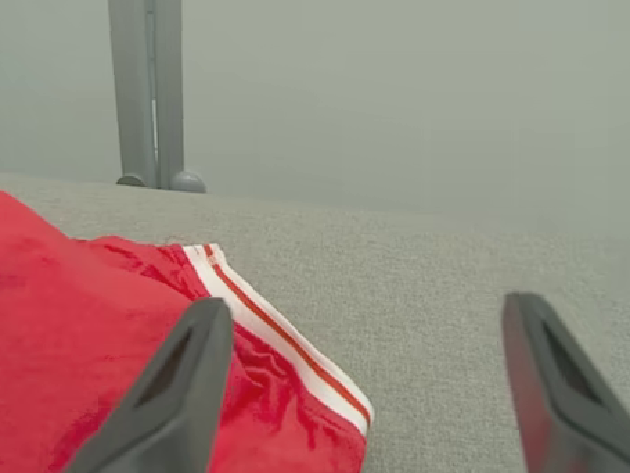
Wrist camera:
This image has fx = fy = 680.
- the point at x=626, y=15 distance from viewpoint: 70.4 centimetres
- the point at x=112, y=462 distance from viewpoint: 7.2 centimetres
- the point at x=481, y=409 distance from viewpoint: 29.7 centimetres
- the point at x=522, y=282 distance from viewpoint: 40.2 centimetres
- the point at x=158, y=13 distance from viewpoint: 73.4 centimetres
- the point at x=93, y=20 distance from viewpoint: 73.2 centimetres
